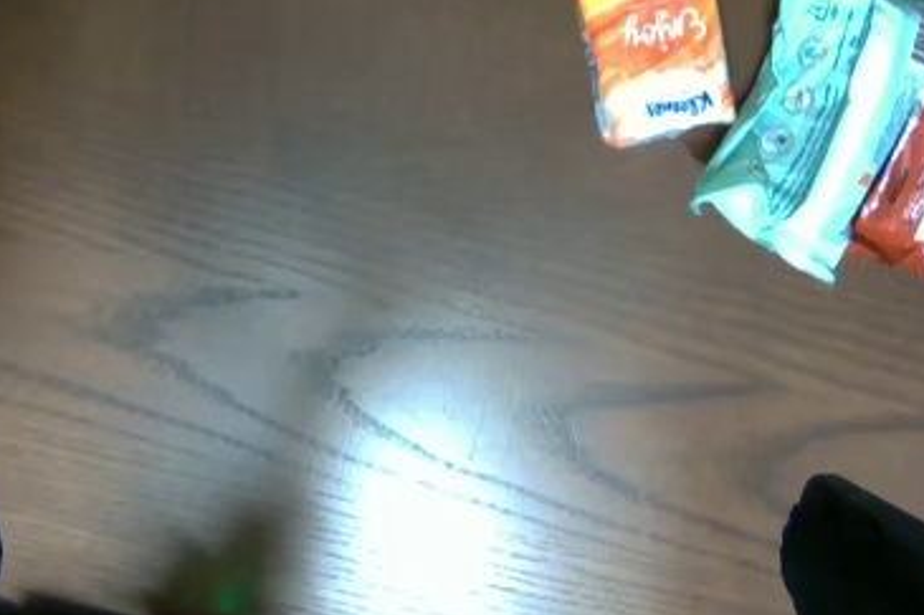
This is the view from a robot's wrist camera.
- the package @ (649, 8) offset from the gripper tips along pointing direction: 24.9 centimeters
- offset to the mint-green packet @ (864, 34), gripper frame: Right by 17.6 centimeters, then up by 0.4 centimeters, then forward by 23.3 centimeters
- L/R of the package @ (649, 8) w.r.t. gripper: Right
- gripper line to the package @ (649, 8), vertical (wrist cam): Up by 0.9 centimeters
